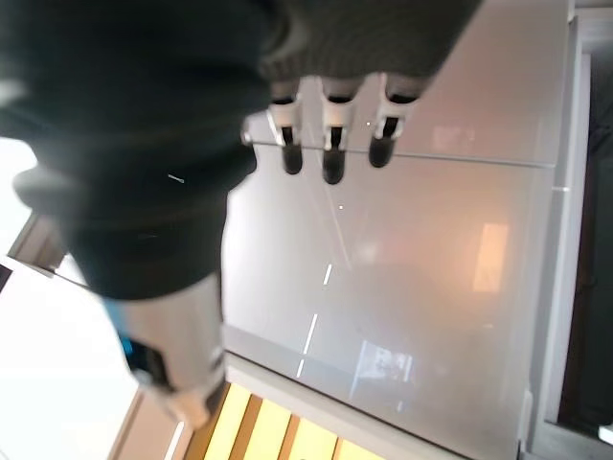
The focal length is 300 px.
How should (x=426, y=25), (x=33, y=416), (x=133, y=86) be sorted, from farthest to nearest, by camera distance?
(x=33, y=416) > (x=426, y=25) > (x=133, y=86)

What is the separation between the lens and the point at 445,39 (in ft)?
0.221

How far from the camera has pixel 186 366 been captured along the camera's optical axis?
6.9cm

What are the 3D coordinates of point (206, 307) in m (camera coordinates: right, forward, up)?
(-0.019, 0.067, -0.014)

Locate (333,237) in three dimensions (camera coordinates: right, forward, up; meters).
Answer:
(0.080, 0.578, 0.014)

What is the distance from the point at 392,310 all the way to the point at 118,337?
1.603 ft

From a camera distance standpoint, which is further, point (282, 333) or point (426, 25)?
point (282, 333)

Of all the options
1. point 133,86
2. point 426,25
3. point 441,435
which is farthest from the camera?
point 441,435

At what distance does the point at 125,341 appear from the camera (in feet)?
0.214

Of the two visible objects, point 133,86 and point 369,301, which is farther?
point 369,301

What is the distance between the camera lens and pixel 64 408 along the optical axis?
81.0cm

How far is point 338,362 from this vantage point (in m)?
0.500

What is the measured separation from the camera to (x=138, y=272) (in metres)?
0.057

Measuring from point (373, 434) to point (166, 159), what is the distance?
19.46 inches

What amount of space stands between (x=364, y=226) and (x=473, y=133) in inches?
10.21

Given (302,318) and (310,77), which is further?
(302,318)

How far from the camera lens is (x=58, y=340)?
2.822ft

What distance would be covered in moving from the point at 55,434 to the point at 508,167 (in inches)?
48.04

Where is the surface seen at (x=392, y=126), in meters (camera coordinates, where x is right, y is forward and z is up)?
(0.045, 0.138, 0.054)

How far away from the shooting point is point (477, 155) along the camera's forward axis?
54.2 centimetres

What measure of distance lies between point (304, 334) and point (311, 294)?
72mm

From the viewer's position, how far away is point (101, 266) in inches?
2.22

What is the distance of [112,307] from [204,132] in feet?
0.130
